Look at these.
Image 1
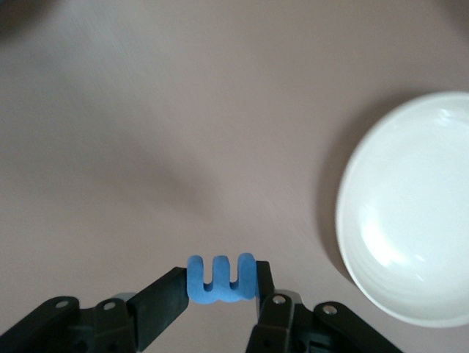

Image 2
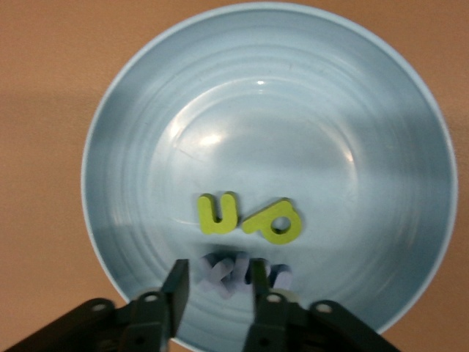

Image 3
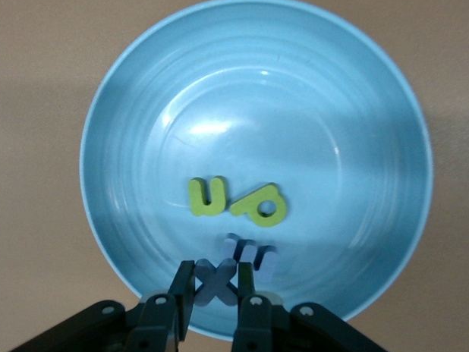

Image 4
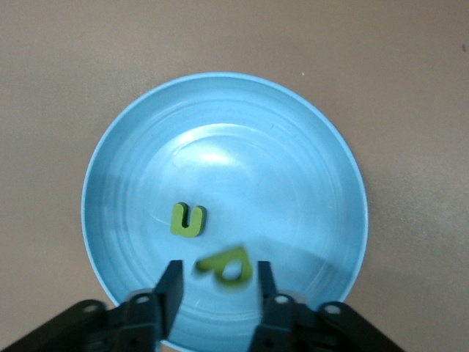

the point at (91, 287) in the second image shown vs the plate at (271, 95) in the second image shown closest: plate at (271, 95) in the second image shown
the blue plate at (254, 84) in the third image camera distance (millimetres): 176
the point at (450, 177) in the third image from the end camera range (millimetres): 137
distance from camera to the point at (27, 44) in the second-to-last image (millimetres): 197
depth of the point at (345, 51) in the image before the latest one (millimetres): 152
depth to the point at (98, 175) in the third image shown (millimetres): 184
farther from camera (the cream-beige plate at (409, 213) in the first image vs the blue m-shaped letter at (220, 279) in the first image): cream-beige plate
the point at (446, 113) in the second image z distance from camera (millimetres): 159
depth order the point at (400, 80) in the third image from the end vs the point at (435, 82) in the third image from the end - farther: point at (435, 82) in the third image from the end
